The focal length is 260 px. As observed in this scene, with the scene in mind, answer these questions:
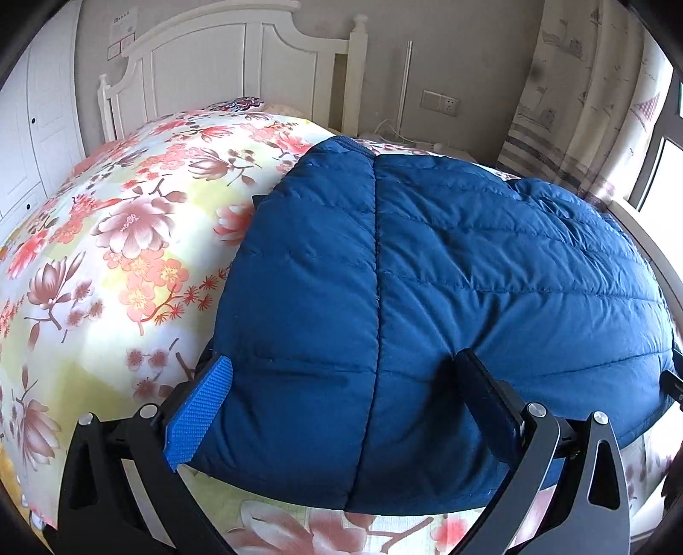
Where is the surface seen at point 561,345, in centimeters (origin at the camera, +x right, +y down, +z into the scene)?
(12.1, 3.5, 10.6)

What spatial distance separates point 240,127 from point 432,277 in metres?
0.368

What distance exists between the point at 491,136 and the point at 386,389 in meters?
1.316

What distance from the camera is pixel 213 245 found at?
19.9cm

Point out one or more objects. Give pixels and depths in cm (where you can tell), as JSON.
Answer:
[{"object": "wall socket", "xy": [439, 103], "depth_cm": 89.7}, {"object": "white headboard", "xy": [222, 63]}, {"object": "flowered bed cover", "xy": [120, 238], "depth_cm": 15.1}, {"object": "curtain", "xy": [588, 98]}]

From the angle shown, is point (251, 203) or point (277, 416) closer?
point (277, 416)

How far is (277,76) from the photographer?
84.0cm

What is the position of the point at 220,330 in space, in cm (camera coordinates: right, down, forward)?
(-5.7, 2.2, 11.2)

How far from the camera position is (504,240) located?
0.145m

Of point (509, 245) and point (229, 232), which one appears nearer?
point (509, 245)

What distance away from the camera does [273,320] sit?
0.358 ft

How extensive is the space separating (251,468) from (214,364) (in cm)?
4.5

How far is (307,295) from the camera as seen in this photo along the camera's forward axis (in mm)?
115

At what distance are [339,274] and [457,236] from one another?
7.8cm

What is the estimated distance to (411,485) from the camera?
0.077 metres

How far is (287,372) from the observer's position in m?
0.100

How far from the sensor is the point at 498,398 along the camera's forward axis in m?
0.072

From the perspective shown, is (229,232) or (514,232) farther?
(229,232)
